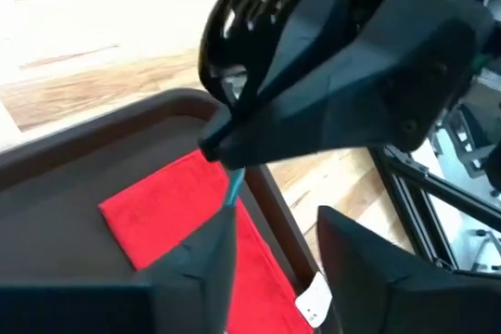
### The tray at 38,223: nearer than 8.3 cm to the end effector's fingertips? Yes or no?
No.

